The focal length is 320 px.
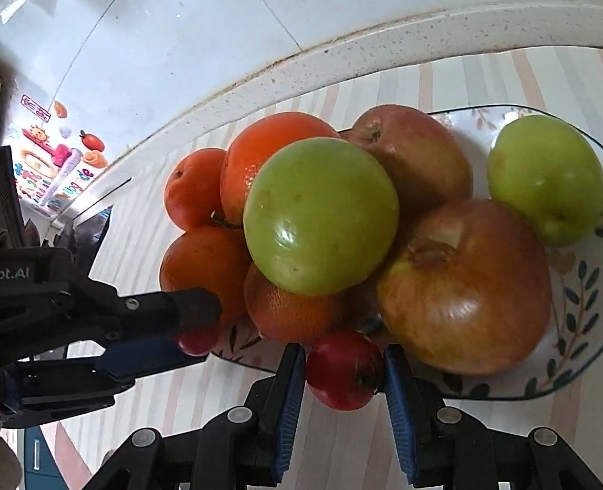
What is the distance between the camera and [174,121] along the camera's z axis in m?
0.41

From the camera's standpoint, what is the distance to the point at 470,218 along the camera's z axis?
9.7 cm

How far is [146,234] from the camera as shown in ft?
1.28

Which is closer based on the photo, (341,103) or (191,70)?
(341,103)

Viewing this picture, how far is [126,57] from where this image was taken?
316 millimetres

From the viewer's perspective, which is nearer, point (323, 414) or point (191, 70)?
point (323, 414)

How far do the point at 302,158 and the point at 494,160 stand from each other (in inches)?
3.14

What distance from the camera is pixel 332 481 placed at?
0.444ft

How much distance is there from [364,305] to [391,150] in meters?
0.07

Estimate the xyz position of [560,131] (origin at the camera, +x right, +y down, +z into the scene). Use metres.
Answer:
(0.101, -0.049, 0.094)

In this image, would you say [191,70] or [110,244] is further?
[110,244]

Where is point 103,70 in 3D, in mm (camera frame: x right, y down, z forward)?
(-275, -238, 336)

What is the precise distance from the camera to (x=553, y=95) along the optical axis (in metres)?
0.16

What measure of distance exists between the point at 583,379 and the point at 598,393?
0.035 ft

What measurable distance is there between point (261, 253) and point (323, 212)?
2.5 cm

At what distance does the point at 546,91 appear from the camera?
0.538 ft

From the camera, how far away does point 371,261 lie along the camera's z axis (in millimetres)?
99
